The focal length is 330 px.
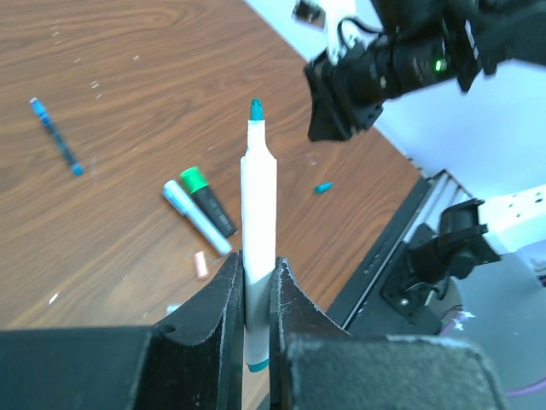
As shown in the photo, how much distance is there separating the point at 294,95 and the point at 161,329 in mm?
637

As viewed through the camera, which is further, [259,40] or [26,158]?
[259,40]

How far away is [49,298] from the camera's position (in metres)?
0.324

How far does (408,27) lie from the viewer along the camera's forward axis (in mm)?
280

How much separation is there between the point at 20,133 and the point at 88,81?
12.4cm

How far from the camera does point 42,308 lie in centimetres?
31.7

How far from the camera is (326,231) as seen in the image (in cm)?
51.8

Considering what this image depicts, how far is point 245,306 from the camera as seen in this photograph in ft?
0.403

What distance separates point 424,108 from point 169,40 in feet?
1.719

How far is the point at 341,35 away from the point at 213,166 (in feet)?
0.801

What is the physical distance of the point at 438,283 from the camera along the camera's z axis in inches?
20.98

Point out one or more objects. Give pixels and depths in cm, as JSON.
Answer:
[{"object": "teal-tipped pen", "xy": [258, 196], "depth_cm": 11.2}]

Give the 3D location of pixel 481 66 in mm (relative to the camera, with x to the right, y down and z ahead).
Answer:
(168, -117, 273)

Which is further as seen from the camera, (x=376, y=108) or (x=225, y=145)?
(x=225, y=145)

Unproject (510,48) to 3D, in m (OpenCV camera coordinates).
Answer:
(0.180, -0.124, 0.255)

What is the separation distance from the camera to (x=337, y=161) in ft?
2.009

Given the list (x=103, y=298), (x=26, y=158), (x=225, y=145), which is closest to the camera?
(x=103, y=298)

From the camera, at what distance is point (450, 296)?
555 millimetres
